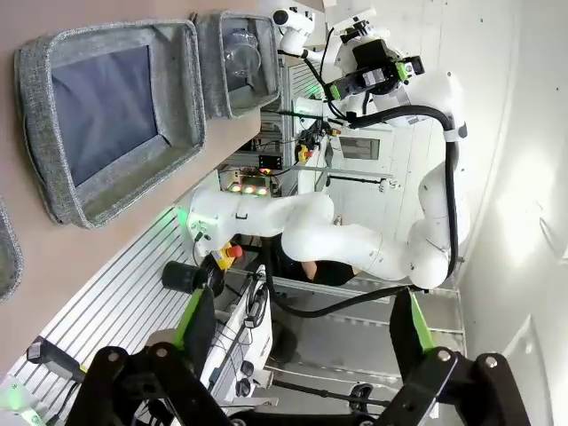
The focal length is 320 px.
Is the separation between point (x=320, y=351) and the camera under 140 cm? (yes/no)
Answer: No.
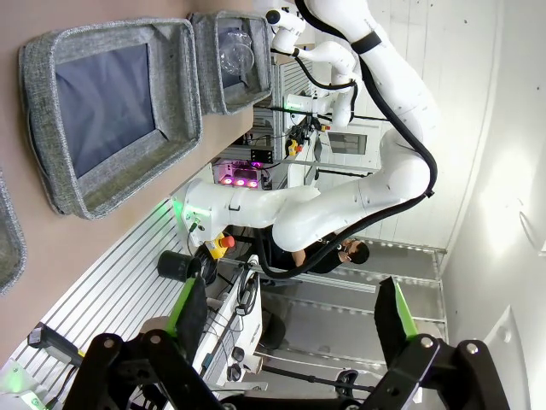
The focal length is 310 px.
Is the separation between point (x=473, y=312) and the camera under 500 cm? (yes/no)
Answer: Yes.
